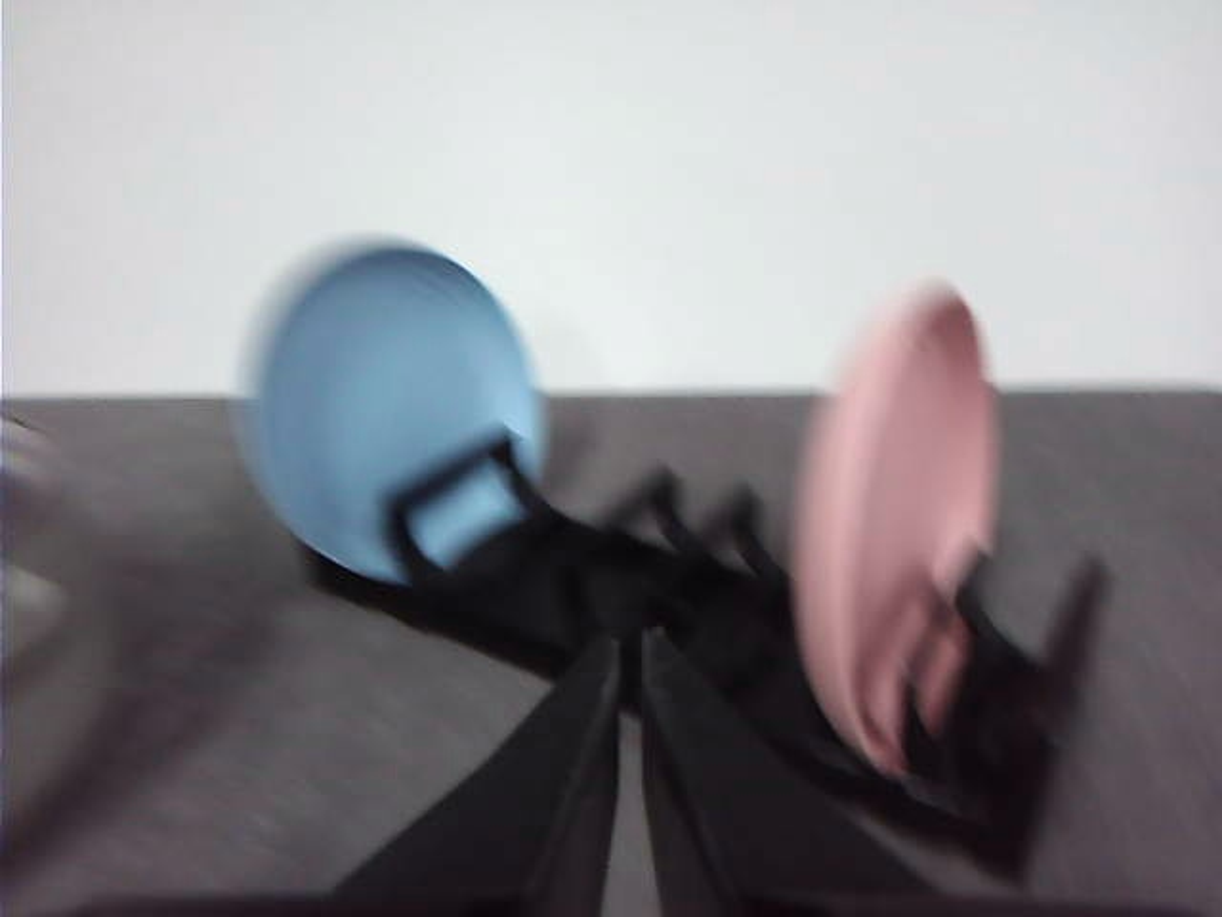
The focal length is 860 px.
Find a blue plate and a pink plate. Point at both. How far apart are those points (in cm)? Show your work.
Blue plate: at (392, 367), depth ≈ 50.6 cm
Pink plate: at (898, 488), depth ≈ 38.6 cm
Gap in the image plane ≈ 26.7 cm
Depth gap = 50.6 - 38.6 = 12.0 cm
Straight-line distance = sqrt(gap in the image plane^2 + depth gap^2) = sqrt(26.7^2 + 12.0^2) = 29.3 cm
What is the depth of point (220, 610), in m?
0.509
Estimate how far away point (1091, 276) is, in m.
0.679
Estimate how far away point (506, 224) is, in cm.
71.5
